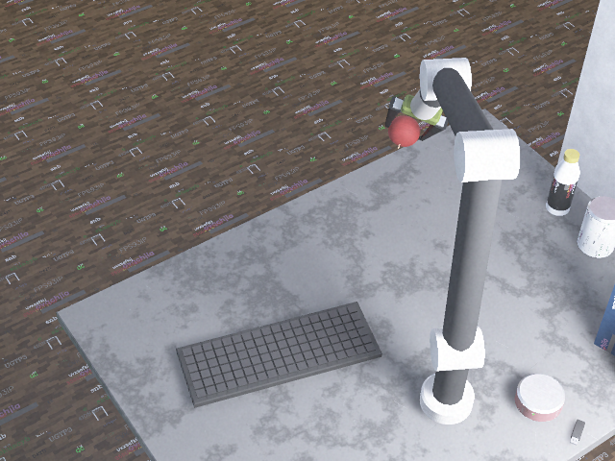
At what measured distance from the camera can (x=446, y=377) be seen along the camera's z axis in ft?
6.066

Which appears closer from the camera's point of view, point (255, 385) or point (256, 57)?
point (255, 385)

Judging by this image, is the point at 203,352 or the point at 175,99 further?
the point at 175,99

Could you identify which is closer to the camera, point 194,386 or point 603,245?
point 194,386

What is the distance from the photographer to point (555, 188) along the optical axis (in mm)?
2221

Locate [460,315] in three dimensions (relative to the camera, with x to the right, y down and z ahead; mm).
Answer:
(244, 136, 1733)

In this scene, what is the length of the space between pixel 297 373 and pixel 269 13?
2.510 m

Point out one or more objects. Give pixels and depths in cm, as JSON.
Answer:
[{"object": "keyboard", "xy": [277, 353], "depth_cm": 199.3}, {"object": "can", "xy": [598, 228], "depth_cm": 212.6}]

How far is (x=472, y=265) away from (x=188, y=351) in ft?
1.971

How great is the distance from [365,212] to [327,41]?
1.967 metres

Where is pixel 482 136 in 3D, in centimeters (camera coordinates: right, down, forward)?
(24.6, -13.1, 152.2)

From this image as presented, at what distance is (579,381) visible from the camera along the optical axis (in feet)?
6.510

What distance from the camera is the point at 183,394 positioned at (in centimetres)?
195.0

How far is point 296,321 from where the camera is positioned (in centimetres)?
204.5

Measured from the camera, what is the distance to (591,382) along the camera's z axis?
6.507ft

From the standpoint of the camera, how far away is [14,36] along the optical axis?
409.8 centimetres

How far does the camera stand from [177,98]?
3.872 m

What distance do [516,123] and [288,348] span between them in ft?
6.736
